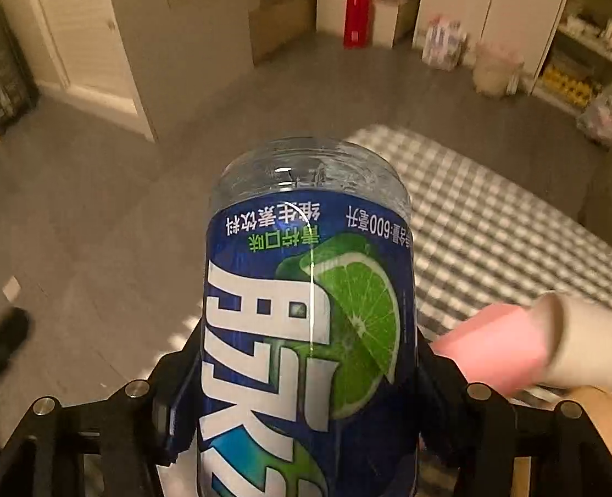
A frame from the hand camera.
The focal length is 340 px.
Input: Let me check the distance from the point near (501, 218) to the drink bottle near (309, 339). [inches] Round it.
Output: My estimate is 12 inches.
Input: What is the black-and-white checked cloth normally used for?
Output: Covering a table.
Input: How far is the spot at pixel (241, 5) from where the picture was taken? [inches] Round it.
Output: Roughly 43 inches.
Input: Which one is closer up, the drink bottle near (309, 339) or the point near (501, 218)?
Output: The drink bottle is in front.
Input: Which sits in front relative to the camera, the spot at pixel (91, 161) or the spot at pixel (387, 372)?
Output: the spot at pixel (387, 372)
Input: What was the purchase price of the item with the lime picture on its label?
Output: The photo cannot tell.
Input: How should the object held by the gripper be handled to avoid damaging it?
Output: Grip it firmly without crushing it.
